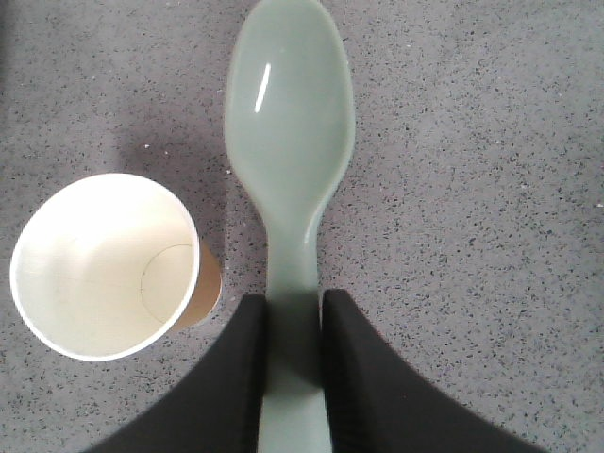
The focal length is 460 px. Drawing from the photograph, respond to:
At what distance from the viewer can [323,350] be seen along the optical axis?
0.108 meters

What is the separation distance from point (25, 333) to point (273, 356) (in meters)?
0.309

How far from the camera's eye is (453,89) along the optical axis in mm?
377

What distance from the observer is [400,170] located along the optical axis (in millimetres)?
361

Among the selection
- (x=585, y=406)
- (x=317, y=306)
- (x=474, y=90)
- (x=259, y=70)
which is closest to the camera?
(x=317, y=306)

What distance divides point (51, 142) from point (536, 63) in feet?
1.316

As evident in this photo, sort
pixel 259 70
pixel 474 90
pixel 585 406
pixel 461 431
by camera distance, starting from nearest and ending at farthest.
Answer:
1. pixel 461 431
2. pixel 259 70
3. pixel 585 406
4. pixel 474 90

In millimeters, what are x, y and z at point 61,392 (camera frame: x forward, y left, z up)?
(334, 164, -132)

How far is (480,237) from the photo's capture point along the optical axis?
1.127 ft

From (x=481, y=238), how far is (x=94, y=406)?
30.2 centimetres

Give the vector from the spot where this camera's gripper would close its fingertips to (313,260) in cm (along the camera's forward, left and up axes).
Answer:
(0.4, -0.6, 1.6)

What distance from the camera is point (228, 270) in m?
0.351

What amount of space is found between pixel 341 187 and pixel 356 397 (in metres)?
0.291

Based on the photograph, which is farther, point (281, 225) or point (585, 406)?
point (585, 406)

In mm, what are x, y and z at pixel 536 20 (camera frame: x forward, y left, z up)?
(389, -203, 155)

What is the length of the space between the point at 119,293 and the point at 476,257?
251 millimetres

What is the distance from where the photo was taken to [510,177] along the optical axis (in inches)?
13.95

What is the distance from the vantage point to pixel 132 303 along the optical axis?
0.326 m

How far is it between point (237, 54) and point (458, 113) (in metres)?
0.269

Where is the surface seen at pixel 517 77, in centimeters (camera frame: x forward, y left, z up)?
(37.6, -18.1, 10.3)

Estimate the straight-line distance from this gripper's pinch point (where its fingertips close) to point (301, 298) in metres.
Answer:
0.008

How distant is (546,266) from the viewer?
335 mm

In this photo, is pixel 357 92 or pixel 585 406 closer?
pixel 585 406

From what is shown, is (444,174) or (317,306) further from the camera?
(444,174)

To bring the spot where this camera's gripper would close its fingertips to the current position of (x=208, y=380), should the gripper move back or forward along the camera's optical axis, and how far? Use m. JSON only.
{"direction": "back", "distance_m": 0.043}

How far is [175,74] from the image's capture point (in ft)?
1.306

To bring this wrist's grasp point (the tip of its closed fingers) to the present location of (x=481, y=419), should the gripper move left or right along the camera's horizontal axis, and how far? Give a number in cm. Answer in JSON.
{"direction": "right", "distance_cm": 2.6}
